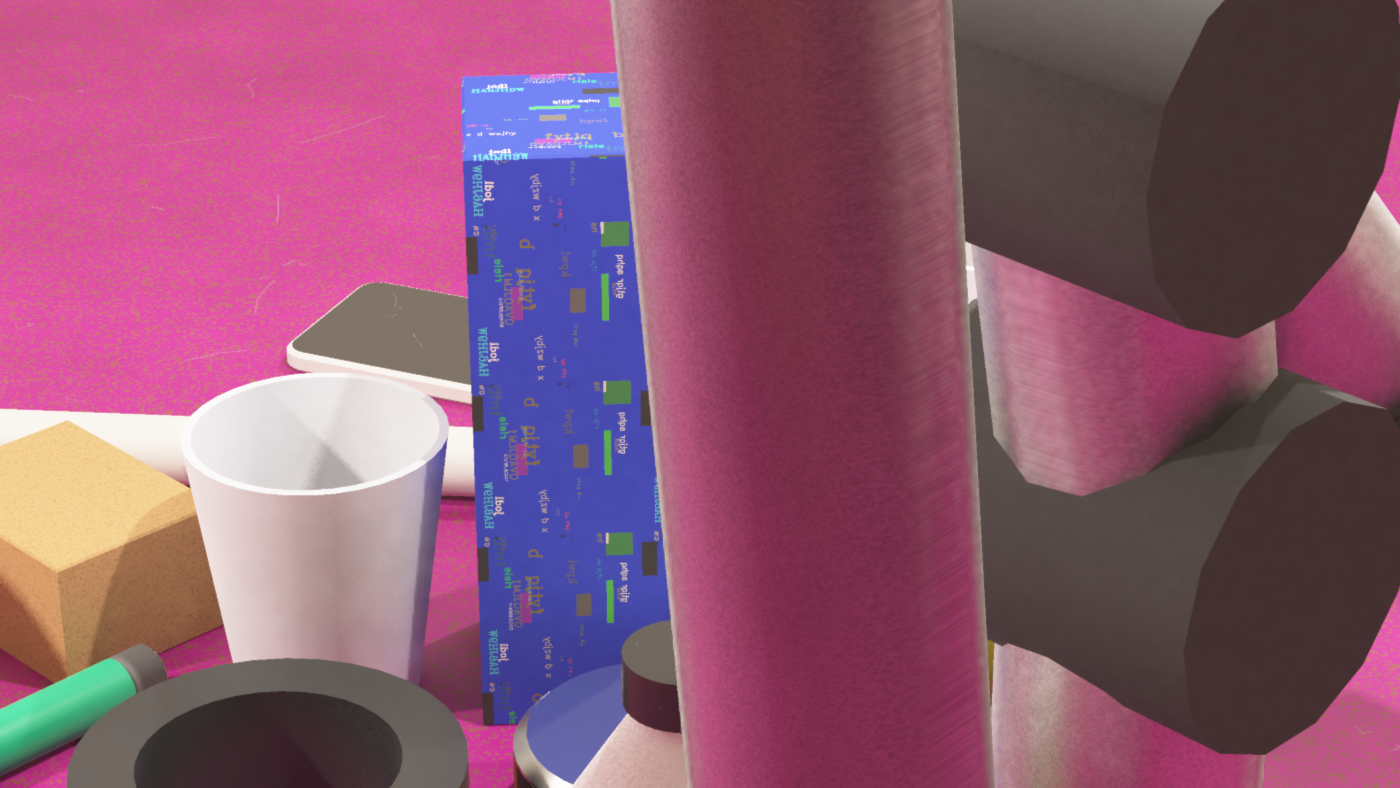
What distance separates the cup near <325, 542> from the camera? Answer: Around 100.7 centimetres.
How far does the box near <556, 387> lie from the point of view of this shot? Answer: 99.7 centimetres or so.
Which would the camera see as farther away: the spot at <790, 342> or the spot at <190, 403>? Answer: Farther: the spot at <190, 403>
Tell me how far into the scene the spot at <23, 480> sits, measured from the camera. Answer: 109.9 centimetres from the camera.
What is the Euclidean distance between the box near <556, 387> and the cup near <325, 542>? Answer: It comes to 8.5 centimetres.
Estimate, in the real 3D scene, the distance from the spot at <790, 342> to the spot at <445, 299>. Answer: Roughly 82.2 centimetres.
Not the pixel distance, the real one: how far is the spot at <269, 601> from the spot at <190, 403>? Answer: I get 24.4 centimetres.
Is the separation between the spot at <445, 299> and the camera under 200 centimetres? Answer: Yes.
